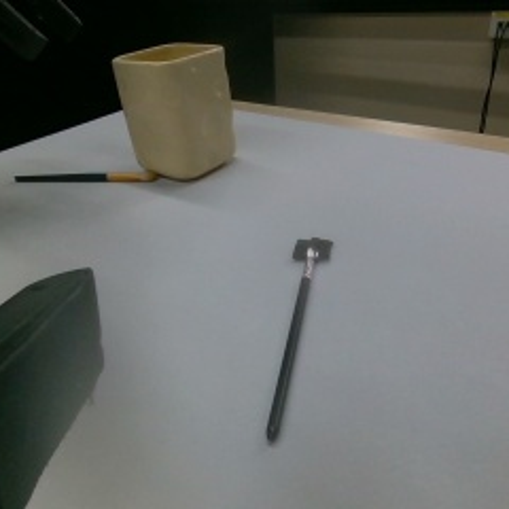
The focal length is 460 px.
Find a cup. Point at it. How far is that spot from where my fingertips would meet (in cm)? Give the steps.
Where the fingertips would meet: at (315, 280), depth ≈ 11.2 cm
Cup: at (172, 75), depth ≈ 38.6 cm
Ahead = object depth − fingertip depth = 38.6 − 11.2 = 27.4 cm
Right of the fingertips ≈ -9.8 cm
Down from the fingertips ≈ -15.6 cm
Total distance = √(ahead² + right² + down²) = √(27.4² + (-9.8)² + (-15.6)²) = 33.0 cm
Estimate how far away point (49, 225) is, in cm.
39.1
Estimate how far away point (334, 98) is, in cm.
173.5
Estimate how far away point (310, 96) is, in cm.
178.9
